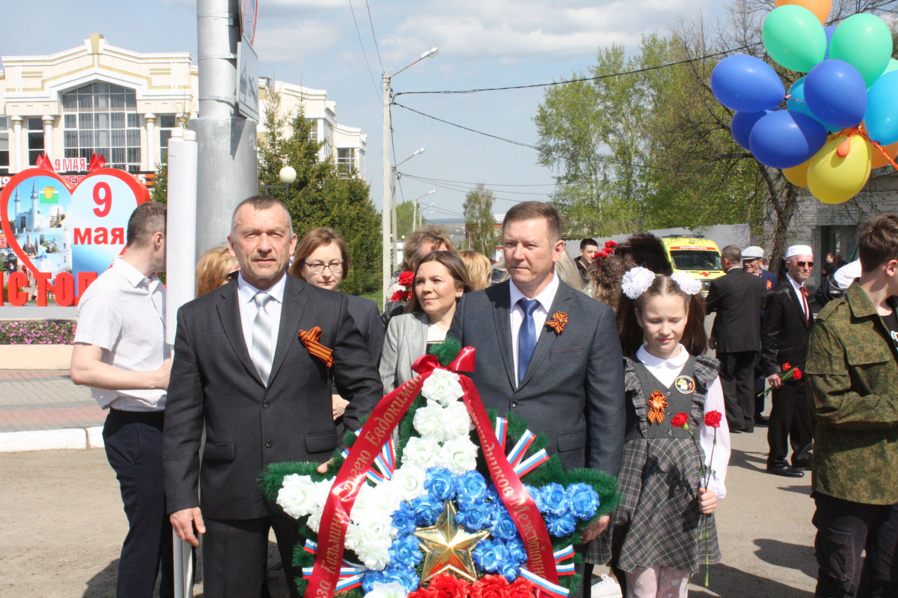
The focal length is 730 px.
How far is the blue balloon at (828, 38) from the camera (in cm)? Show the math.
Edges: (834, 25), (826, 59)
Physical span: about 24.5 cm
Apparent span = sqrt((834 - 826)^2 + (59 - 25)^2) = 35 px
Distance = focal length * physical span / apparent span = 730 * 24.5 / 35 = 511.0 cm
